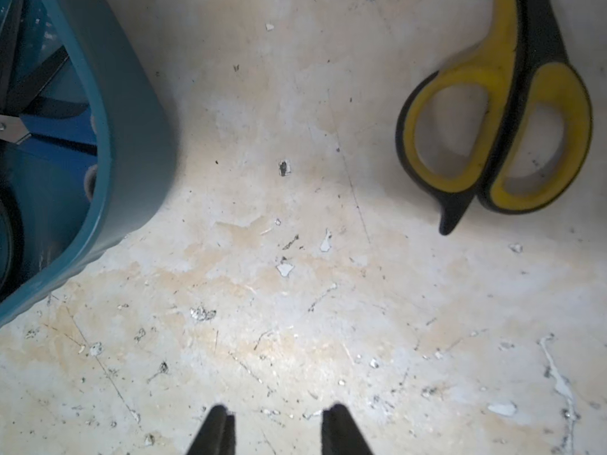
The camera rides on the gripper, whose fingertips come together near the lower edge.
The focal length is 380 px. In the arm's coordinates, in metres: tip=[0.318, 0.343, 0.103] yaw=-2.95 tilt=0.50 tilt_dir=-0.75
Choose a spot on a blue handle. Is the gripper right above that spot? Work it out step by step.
Blue handle: at (72, 129)
Going straight down, the gripper lands at: (321, 312)
Error right in the image ≈ -0.129 m
Error up in the image ≈ 0.084 m
Image right, in the arm's axes = (cos(yaw), sin(yaw)) = (cos(-2.95), sin(-2.95)) = (-0.982, -0.190)
Image up, in the arm's axes = (-sin(yaw), cos(yaw)) = (0.190, -0.982)
Move = error right · image right + error up · image up = -0.129 · (-0.982, -0.190) + 0.084 · (0.190, -0.982) = (0.143, -0.058) m
Goal = tip + move = (0.318, 0.343) + (0.143, -0.058) = (0.461, 0.285) m
Length of the move = √(0.143² + (-0.058)²) = 0.154 m
Lined up (within 0.02 m)? 0.154 ≥ 0.02, so no
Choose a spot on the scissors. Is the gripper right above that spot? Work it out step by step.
Scissors: at (516, 63)
Going straight down, the gripper lands at: (321, 312)
Error right in the image ≈ 0.072 m
Error up in the image ≈ 0.099 m
Image right, in the arm's axes = (cos(yaw), sin(yaw)) = (cos(-2.95), sin(-2.95)) = (-0.982, -0.190)
Image up, in the arm's axes = (-sin(yaw), cos(yaw)) = (0.190, -0.982)
Move = error right · image right + error up · image up = 0.072 · (-0.982, -0.190) + 0.099 · (0.190, -0.982) = (-0.052, -0.111) m
Goal = tip + move = (0.318, 0.343) + (-0.052, -0.111) = (0.266, 0.232) m
Length of the move = √((-0.052)² + (-0.111)²) = 0.123 m
Lined up (within 0.02 m)? 0.123 ≥ 0.02, so no
